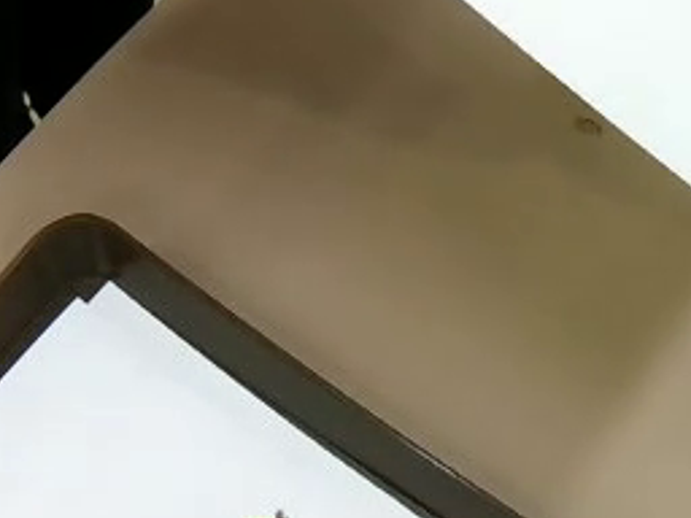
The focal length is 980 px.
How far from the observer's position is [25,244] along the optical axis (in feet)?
1.607

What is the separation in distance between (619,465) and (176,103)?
0.303 m

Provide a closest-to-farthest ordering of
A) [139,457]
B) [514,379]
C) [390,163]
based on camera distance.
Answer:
[139,457] < [514,379] < [390,163]

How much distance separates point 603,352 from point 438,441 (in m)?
0.101

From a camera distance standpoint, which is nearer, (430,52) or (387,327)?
(387,327)

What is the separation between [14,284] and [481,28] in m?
0.301

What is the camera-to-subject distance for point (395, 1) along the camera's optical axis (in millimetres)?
560

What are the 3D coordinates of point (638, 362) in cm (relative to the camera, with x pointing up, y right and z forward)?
(-5.6, 15.4, 49.8)

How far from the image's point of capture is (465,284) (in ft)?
1.654

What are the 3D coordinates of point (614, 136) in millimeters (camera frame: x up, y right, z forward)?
(71, 154, 543)

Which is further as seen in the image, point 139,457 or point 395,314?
point 395,314

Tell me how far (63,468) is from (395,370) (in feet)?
0.560

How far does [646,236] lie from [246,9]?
26.2 centimetres

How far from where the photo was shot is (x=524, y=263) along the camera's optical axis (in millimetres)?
512

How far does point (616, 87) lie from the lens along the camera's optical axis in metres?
0.326

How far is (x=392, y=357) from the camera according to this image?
0.488m

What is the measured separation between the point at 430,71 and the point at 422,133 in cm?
4.0

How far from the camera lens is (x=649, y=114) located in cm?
32.6

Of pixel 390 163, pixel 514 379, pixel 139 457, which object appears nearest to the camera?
pixel 139 457

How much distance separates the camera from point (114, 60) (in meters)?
0.529

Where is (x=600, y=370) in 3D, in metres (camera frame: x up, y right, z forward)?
(-0.059, 0.132, 0.495)

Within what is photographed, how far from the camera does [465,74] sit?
21.59 inches

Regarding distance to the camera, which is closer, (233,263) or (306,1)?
(233,263)
